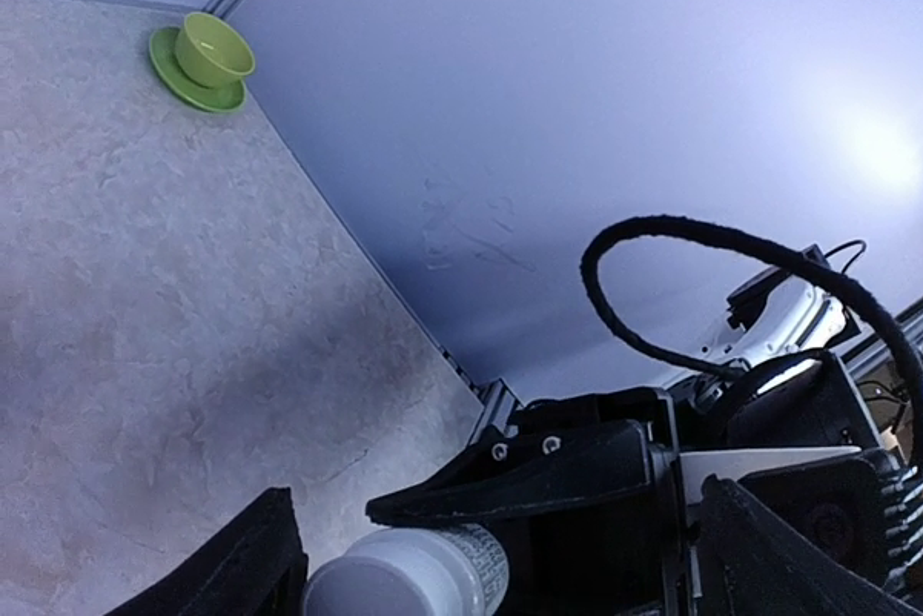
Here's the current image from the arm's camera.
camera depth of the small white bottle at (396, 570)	82 millimeters.
